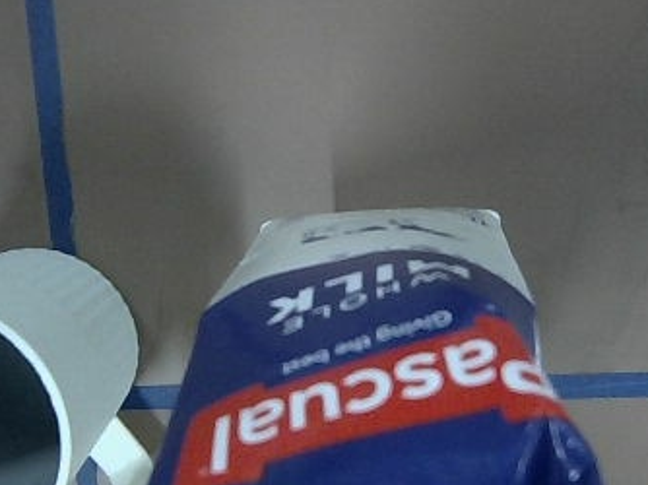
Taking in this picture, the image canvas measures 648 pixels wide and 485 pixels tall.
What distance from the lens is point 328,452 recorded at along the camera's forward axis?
12.0cm

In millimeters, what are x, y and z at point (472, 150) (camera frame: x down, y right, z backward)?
(-33, 53, -330)

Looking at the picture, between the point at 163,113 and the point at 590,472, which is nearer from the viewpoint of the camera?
the point at 590,472

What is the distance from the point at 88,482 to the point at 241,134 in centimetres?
15.3

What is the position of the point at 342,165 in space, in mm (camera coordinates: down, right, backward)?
(-28, 7, -332)

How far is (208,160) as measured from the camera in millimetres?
334

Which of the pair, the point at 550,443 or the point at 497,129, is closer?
the point at 550,443

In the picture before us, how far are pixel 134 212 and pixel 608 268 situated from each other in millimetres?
177

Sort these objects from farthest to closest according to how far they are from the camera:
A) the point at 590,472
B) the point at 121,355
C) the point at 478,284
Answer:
the point at 121,355 → the point at 478,284 → the point at 590,472

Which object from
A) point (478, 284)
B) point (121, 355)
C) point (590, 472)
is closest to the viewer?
point (590, 472)

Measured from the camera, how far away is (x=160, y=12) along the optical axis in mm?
326

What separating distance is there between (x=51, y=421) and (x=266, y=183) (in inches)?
4.96

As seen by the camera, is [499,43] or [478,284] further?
[499,43]

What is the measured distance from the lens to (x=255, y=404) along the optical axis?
0.448 feet

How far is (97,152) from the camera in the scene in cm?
33.5

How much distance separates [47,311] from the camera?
27.6cm

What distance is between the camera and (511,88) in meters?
0.326

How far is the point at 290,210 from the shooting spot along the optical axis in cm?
33.6

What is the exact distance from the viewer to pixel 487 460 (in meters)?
0.113

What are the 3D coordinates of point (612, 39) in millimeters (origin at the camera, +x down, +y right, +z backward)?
(-70, 100, -322)

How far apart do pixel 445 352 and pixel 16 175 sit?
249mm
